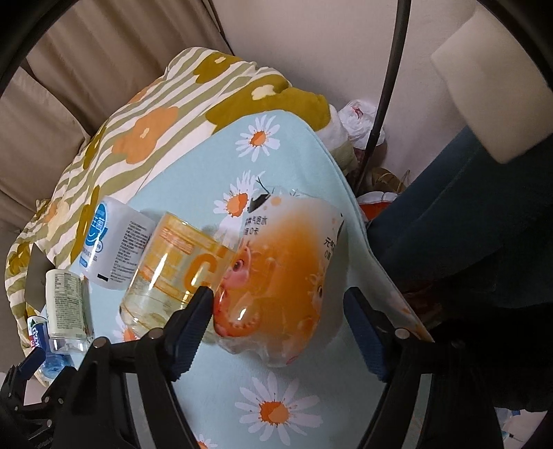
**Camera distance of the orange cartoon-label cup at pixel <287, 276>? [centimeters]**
9 centimeters

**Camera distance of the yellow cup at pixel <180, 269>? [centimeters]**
11 centimeters

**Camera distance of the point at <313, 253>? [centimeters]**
10 centimeters

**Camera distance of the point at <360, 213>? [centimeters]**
11 centimeters

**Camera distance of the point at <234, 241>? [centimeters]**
17 centimeters

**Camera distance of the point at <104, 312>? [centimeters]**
18 centimeters

